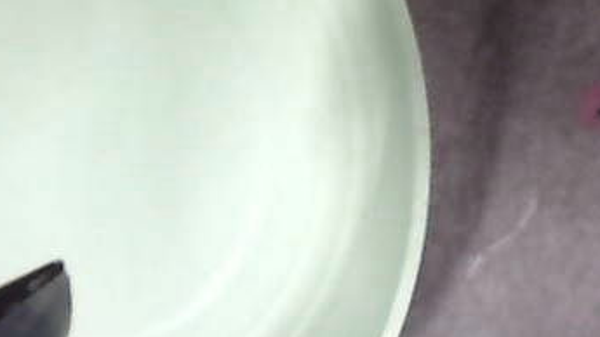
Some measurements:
How much should the hand move in the plane normal to the approach direction to point right at the pale green plate at (x=101, y=32)? No need to be exact. -> 66 millimeters to the left, then 23 millimeters up
What distance along the pointing axis separates the jaws from the pale green plate at (x=101, y=32)? No need to be exact. -> 84 millimeters
